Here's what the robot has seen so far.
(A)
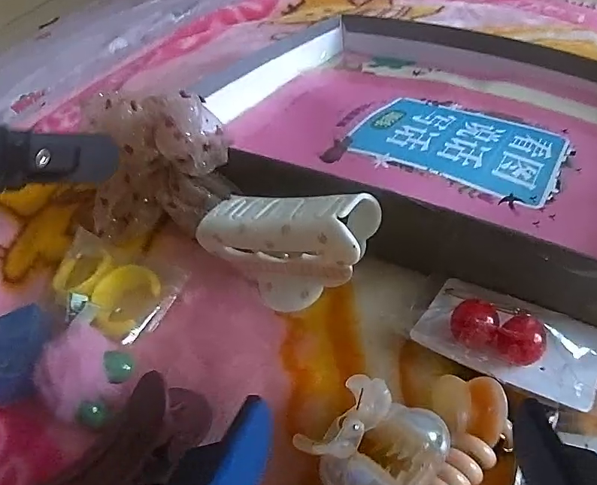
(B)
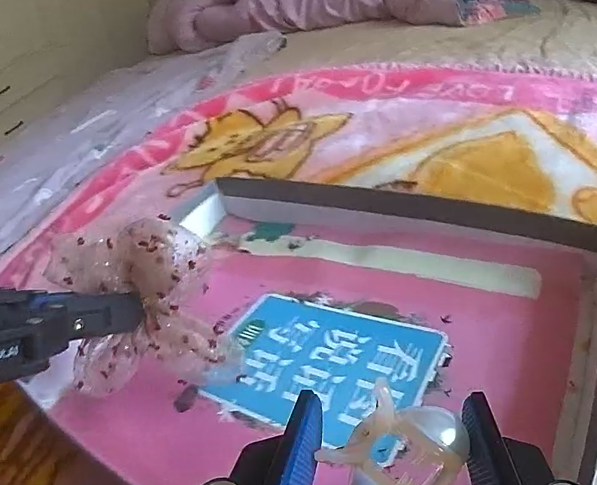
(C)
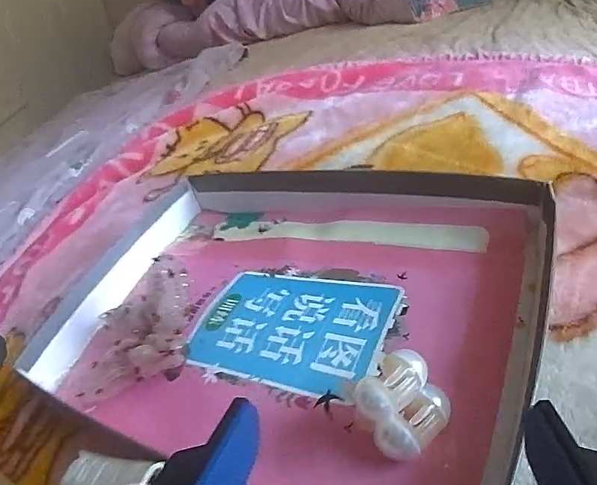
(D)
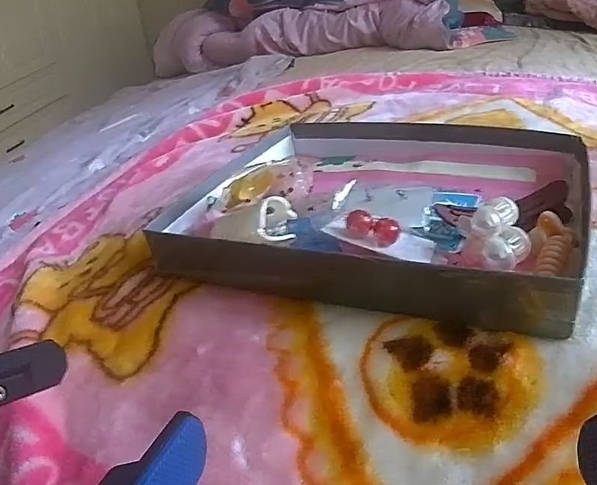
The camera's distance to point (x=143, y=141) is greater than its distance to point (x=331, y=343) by 52.5 centimetres.
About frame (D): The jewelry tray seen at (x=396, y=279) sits 24.1 centimetres from the camera.
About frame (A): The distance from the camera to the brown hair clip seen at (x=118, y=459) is 14.6 centimetres.
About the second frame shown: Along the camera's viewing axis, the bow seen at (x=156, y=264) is 20.5 centimetres out.
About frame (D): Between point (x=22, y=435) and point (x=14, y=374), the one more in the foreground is point (x=14, y=374).
